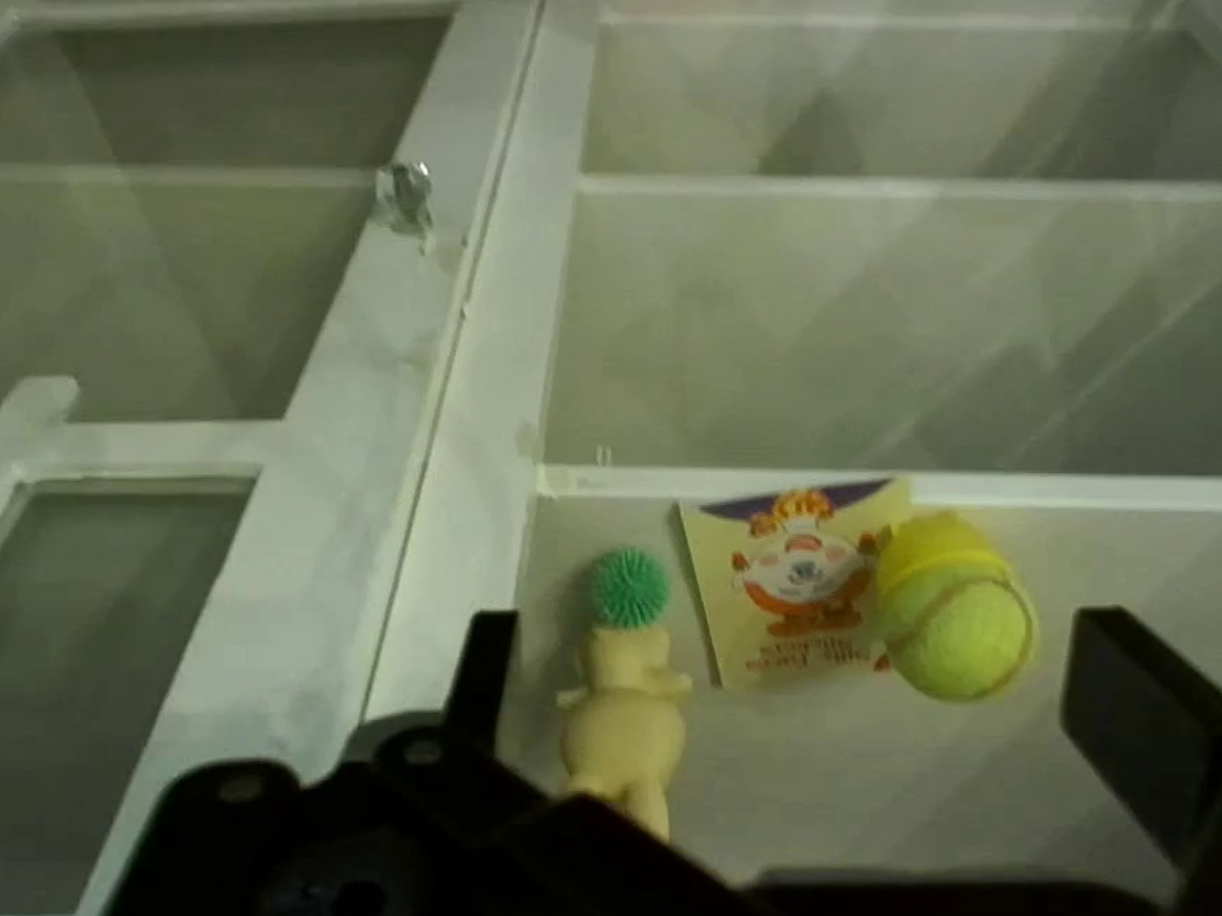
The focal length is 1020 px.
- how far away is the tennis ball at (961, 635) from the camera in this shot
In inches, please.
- roughly 16.3 inches
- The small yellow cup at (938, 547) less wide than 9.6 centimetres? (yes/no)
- yes
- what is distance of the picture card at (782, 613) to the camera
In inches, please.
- roughly 20.3 inches
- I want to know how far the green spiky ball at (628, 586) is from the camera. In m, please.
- roughly 0.470 metres
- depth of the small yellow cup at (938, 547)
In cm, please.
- roughly 44.0 centimetres
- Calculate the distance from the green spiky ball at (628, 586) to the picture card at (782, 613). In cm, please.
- roughly 9.2 centimetres
